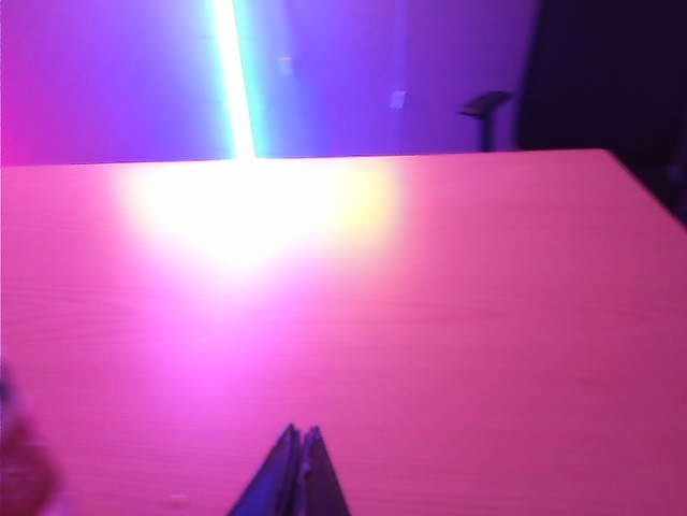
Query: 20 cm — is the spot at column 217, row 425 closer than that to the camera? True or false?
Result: false
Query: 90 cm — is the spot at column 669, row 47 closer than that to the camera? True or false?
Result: false
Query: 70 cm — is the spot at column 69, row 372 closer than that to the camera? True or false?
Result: true
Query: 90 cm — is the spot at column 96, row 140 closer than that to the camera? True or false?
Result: false
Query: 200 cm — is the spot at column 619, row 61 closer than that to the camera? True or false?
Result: true
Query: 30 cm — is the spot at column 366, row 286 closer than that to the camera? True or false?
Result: false
